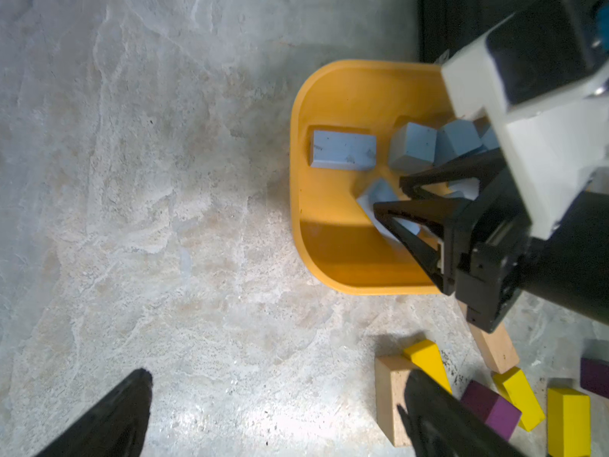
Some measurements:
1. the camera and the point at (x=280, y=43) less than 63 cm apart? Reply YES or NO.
YES
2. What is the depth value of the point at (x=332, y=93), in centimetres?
22.0
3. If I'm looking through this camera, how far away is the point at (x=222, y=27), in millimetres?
247
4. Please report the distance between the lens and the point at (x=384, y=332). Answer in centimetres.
25.9
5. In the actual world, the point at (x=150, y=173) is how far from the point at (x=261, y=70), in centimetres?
14.2
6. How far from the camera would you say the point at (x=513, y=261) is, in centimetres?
14.5
